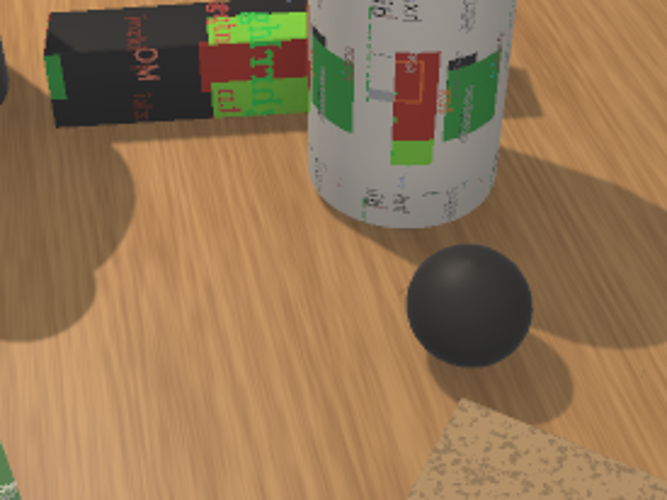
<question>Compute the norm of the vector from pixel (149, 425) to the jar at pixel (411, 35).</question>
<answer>The distance is about 16.2 centimeters.</answer>
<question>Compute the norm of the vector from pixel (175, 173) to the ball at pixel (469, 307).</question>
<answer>The distance is about 15.9 centimeters.</answer>
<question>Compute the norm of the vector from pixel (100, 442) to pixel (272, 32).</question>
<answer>The distance is about 19.7 centimeters.</answer>
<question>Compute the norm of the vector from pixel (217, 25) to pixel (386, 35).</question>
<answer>The distance is about 12.4 centimeters.</answer>
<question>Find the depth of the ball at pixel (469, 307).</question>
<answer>42.4 centimeters.</answer>
